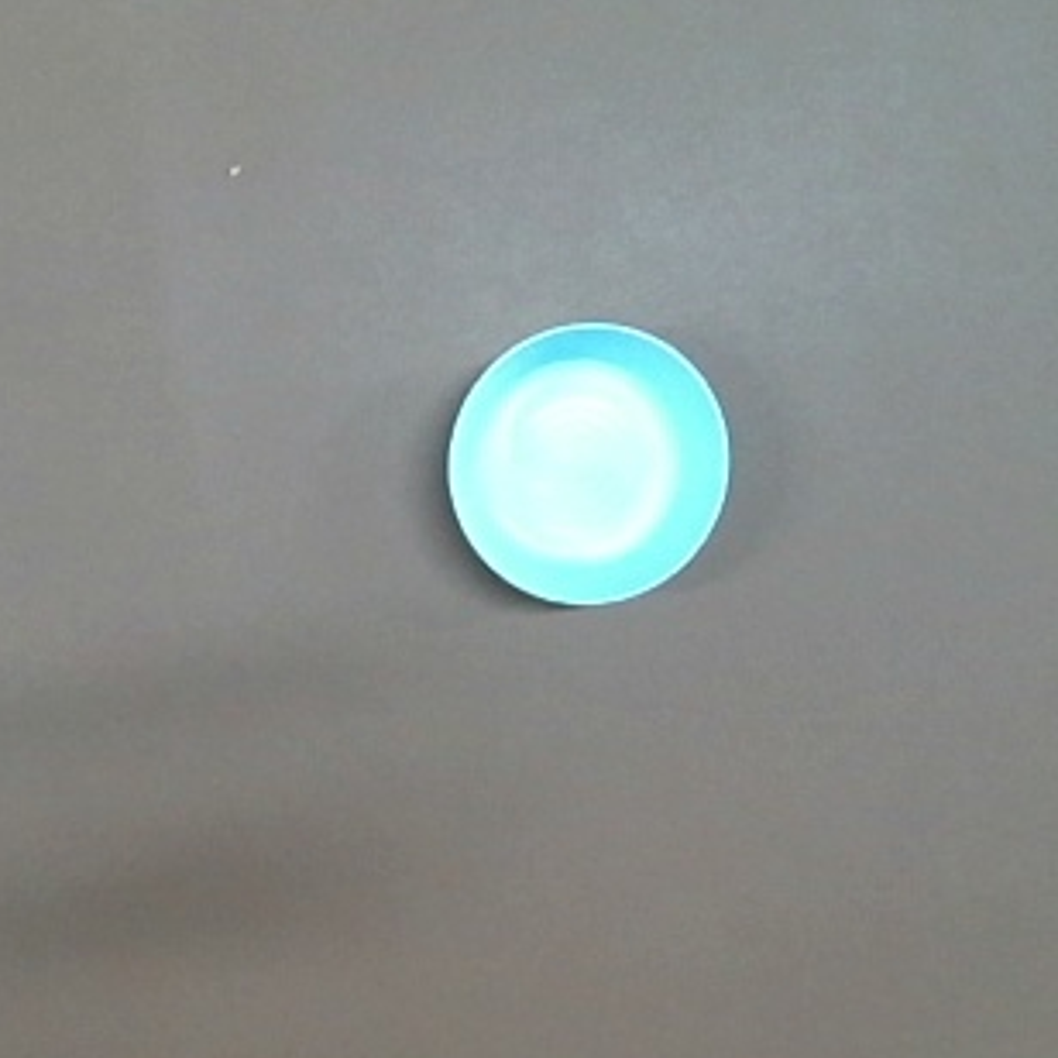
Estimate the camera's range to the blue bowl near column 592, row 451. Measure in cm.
Approximately 60.8 cm.
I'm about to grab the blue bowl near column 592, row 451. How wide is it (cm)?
Approximately 12.3 cm.
